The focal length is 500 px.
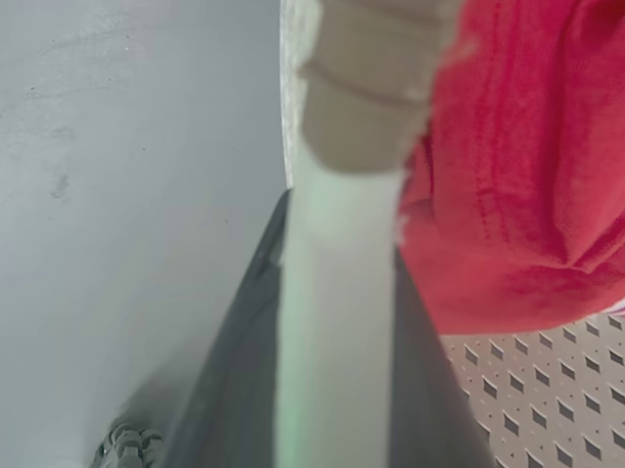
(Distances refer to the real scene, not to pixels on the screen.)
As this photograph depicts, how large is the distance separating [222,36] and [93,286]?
21.8 cm

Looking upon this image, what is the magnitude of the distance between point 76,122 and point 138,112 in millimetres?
41

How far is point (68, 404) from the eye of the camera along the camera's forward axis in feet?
1.512

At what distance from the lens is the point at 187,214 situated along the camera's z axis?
0.381m

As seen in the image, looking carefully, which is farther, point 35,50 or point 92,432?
point 92,432

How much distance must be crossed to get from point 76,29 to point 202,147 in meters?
0.108

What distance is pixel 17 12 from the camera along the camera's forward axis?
0.297m

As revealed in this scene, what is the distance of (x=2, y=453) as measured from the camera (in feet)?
1.577

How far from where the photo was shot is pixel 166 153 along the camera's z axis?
35.1cm

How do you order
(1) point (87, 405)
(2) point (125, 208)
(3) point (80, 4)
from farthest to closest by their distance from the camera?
1. (1) point (87, 405)
2. (2) point (125, 208)
3. (3) point (80, 4)

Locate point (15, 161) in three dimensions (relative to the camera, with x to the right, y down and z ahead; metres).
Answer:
(-0.200, -0.049, 0.341)

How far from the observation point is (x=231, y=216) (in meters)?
0.389

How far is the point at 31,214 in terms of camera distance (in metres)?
0.361

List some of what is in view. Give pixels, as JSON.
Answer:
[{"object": "handle bar", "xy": [339, 386]}]

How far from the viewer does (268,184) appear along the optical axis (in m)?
0.375

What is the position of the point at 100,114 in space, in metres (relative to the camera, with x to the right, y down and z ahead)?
(-0.140, -0.079, 0.330)

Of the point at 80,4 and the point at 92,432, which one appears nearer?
the point at 80,4

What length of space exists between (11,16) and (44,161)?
3.75 inches
